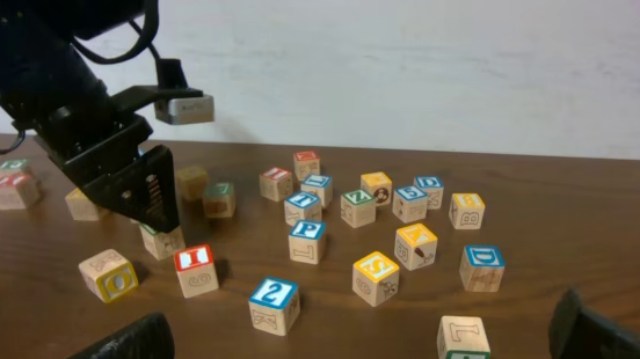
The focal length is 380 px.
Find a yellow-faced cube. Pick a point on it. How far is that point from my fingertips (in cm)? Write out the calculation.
Where the fingertips would meet: pixel (356, 344), depth ≈ 9.5 cm
Yellow-faced cube: pixel (107, 270), depth ≈ 31.0 cm
Ahead = object depth - fingertip depth = 31.0 - 9.5 = 21.5 cm
Right of the fingertips ≈ -20.7 cm
Down from the fingertips ≈ 1.8 cm
Distance = sqrt(ahead^2 + right^2 + down^2) = sqrt(21.5^2 + (-20.7)^2 + 1.8^2) = 29.9 cm
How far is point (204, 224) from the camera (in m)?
0.42
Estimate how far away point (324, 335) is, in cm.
29.4
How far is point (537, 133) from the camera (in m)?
0.57
